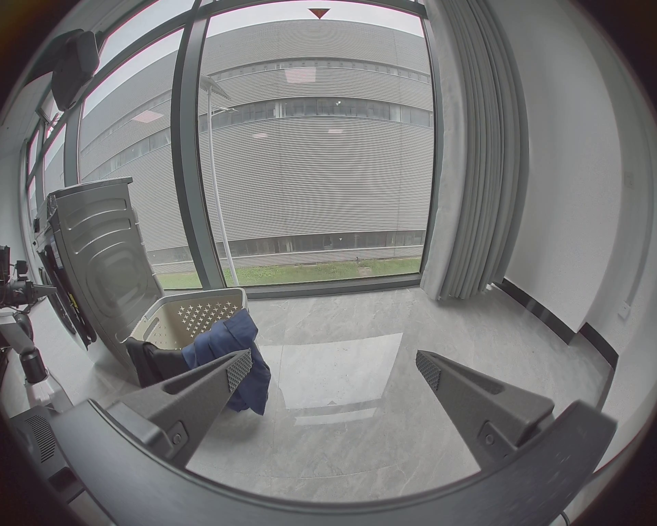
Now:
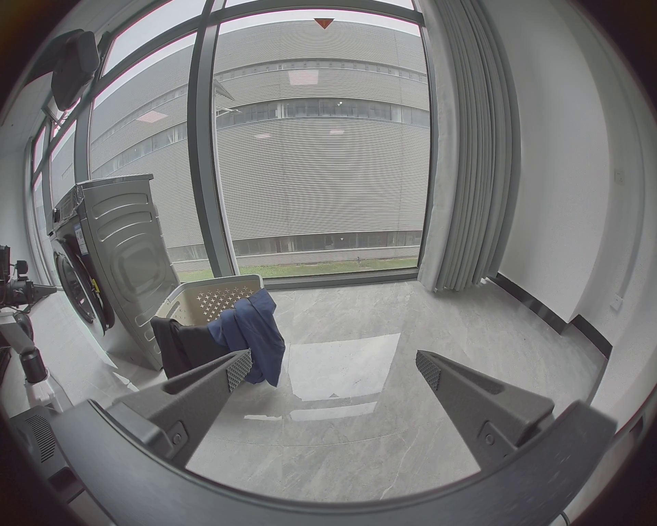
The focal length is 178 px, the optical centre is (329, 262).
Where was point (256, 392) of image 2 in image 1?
[242, 417]
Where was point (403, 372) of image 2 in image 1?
[405, 396]
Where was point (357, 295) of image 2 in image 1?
[354, 305]
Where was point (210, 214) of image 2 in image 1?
[196, 218]
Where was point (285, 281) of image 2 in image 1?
[278, 289]
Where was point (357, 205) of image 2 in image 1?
[354, 207]
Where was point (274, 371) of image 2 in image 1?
[259, 400]
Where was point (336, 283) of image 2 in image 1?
[332, 291]
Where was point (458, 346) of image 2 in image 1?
[465, 362]
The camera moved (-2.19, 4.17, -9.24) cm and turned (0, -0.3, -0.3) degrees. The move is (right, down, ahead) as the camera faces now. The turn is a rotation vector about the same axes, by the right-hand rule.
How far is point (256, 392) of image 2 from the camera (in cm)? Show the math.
Match in image 1: (242, 417)
Lens distortion: too large to triangulate
Depth by eye ~ 54.8 cm
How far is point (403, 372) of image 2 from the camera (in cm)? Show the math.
Match in image 1: (405, 396)
Lens distortion: too large to triangulate
Depth by eye ~ 61.3 cm
